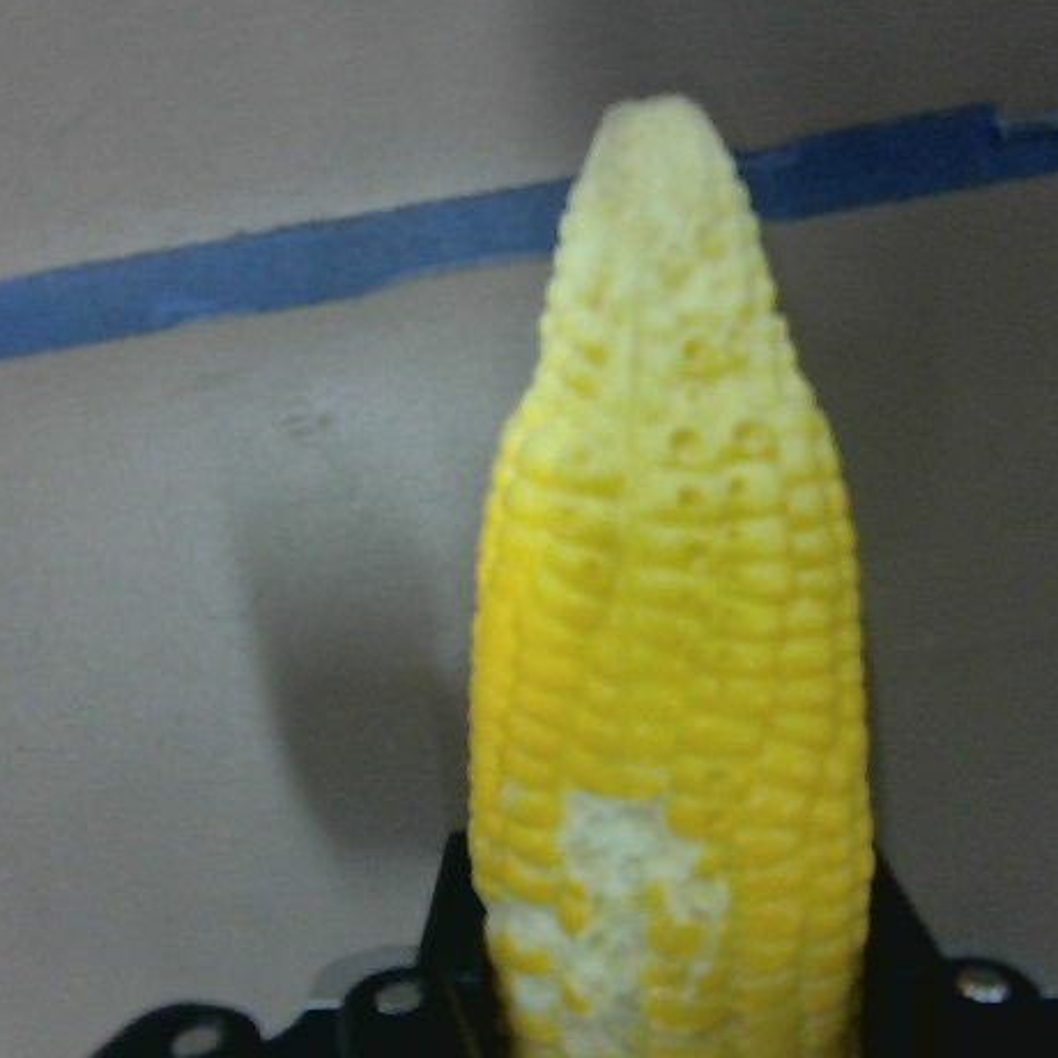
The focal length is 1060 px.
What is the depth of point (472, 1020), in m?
0.115
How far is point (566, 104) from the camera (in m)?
0.144
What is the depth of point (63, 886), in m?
0.166
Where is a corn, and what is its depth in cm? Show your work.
Position in the image: (670, 829)
Edges: (479, 578), (856, 578)
Size in the image = 856 - 479 = 377 px
Real size ~ 4.1 cm
Depth = focal length * real size / size in the image = 1060 * 4.1 / 377 = 11.5 cm
